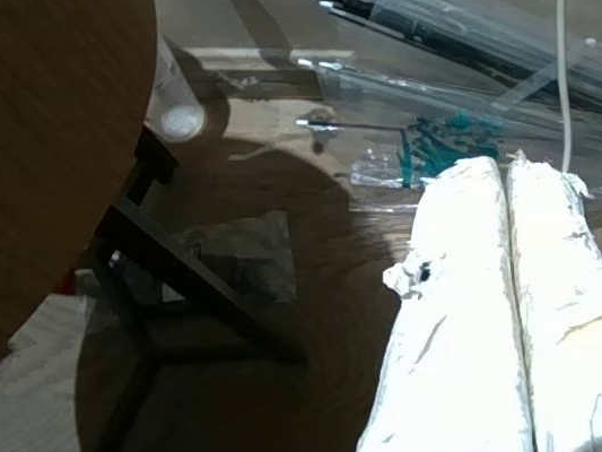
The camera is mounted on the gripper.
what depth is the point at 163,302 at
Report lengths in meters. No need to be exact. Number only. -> 0.80
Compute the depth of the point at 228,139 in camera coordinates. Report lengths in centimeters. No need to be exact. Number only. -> 88
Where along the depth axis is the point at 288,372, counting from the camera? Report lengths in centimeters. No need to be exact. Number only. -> 74
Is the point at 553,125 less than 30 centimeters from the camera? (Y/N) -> N
